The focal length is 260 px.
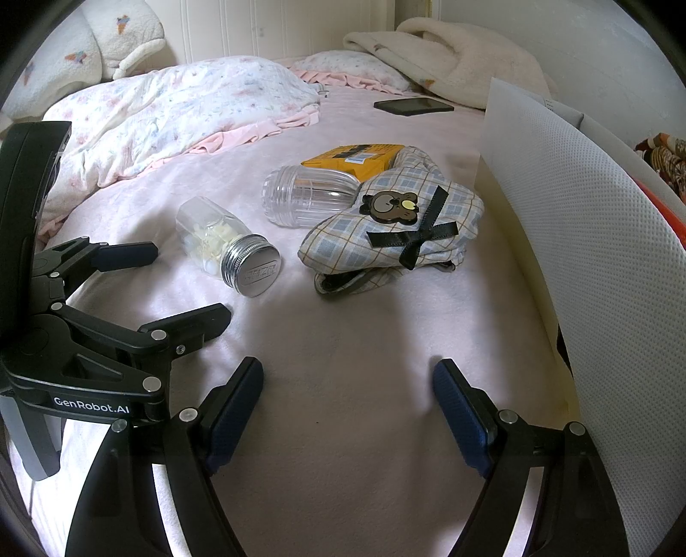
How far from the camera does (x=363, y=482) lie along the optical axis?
0.267 feet

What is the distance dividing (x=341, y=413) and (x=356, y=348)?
0.031 meters

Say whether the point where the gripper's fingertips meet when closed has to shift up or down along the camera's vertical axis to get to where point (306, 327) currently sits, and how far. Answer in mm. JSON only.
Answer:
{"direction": "up", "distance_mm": 19}

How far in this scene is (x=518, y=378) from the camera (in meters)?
0.104

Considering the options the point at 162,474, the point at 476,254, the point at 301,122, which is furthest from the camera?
the point at 301,122

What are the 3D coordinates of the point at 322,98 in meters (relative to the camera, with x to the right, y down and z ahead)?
(-0.054, -0.399, 0.434)

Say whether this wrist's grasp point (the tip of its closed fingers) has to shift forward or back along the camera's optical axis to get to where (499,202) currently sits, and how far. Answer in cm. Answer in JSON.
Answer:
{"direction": "forward", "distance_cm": 3.2}

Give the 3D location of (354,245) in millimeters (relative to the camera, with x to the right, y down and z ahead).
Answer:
(2, -19, 110)

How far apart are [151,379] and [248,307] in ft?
0.241

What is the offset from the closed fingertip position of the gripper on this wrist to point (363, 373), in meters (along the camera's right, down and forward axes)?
(0.005, -0.001, -0.018)

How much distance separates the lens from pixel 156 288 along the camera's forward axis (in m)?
0.140

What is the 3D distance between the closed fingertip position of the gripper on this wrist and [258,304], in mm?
57

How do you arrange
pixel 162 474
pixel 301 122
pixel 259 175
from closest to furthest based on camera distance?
pixel 162 474 → pixel 259 175 → pixel 301 122

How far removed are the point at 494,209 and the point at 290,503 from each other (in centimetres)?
22.0

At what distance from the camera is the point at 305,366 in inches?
4.46

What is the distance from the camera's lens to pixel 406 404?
0.101m

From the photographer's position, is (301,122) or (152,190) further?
(301,122)

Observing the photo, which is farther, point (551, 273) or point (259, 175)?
point (259, 175)

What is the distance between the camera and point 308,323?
0.127 metres

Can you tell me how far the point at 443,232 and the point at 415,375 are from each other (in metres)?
0.064

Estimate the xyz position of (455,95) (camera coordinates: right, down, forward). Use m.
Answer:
(0.247, -0.456, 0.448)

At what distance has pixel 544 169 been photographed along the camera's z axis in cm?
8.6

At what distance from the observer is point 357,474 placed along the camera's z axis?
84 millimetres

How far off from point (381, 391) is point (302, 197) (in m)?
0.118

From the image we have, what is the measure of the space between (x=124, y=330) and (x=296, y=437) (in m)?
0.084

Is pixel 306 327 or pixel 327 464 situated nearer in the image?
pixel 327 464

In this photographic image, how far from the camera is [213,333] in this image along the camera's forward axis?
0.387 ft
